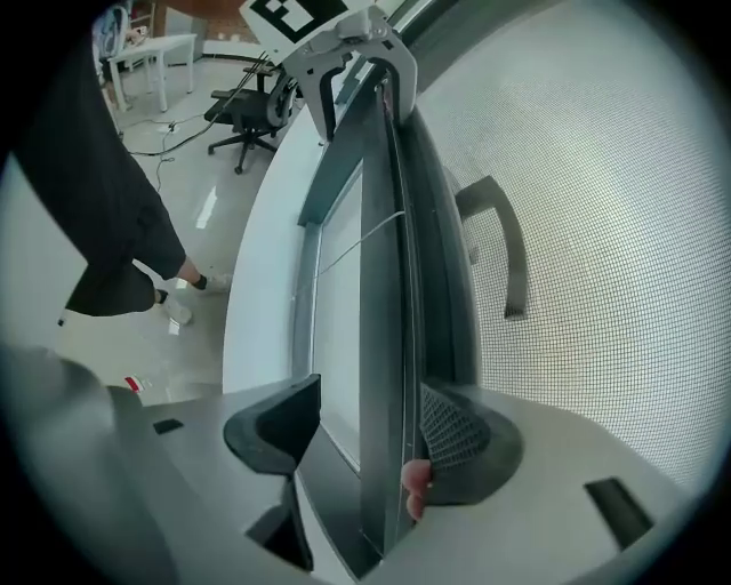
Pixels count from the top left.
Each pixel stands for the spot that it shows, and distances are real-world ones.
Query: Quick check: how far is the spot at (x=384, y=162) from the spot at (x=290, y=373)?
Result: about 0.817 m
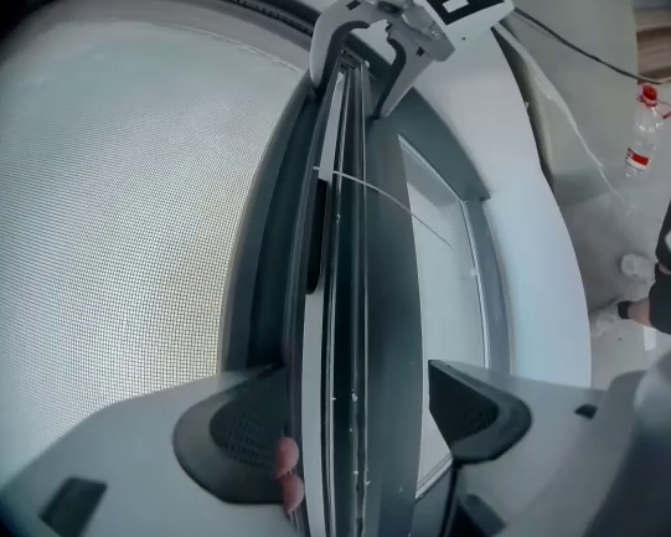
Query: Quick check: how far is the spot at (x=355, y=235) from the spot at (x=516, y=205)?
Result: about 0.839 m
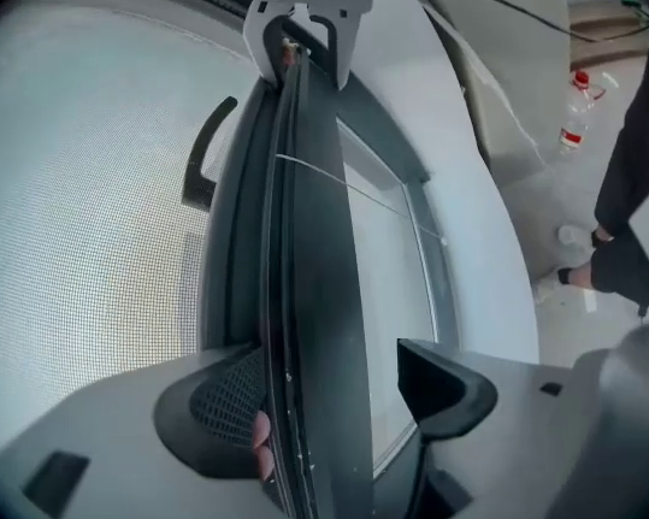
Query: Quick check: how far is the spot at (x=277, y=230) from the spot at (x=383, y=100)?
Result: about 0.582 m
